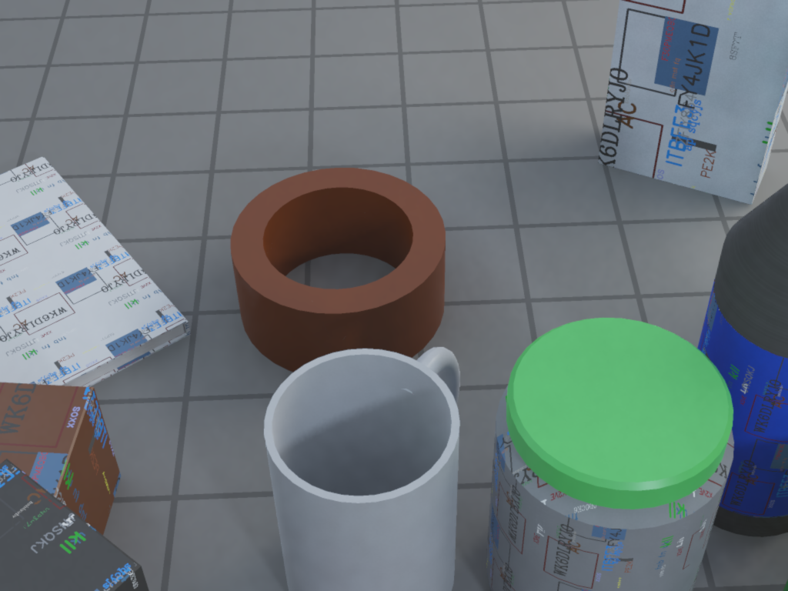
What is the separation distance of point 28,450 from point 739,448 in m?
0.292

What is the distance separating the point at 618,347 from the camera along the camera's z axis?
0.444 metres

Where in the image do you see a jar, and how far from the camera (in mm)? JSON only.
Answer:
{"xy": [607, 461], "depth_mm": 407}

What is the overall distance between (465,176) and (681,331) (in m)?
0.166

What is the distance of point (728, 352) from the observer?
464 mm

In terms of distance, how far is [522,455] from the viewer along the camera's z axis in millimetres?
423

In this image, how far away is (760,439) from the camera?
0.479m

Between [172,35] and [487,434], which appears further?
[172,35]

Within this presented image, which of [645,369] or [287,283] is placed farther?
[287,283]

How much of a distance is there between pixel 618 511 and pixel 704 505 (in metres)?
0.032

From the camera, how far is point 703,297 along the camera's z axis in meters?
0.630

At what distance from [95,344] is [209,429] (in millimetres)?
79

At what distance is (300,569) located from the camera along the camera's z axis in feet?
1.537

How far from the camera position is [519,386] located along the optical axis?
0.431 m

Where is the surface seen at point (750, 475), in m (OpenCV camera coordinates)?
(0.150, 0.076, 0.496)

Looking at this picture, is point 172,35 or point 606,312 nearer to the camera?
point 606,312

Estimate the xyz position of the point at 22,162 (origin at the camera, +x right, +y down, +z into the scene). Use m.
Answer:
(-0.226, -0.081, 0.720)

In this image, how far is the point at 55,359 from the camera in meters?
0.592
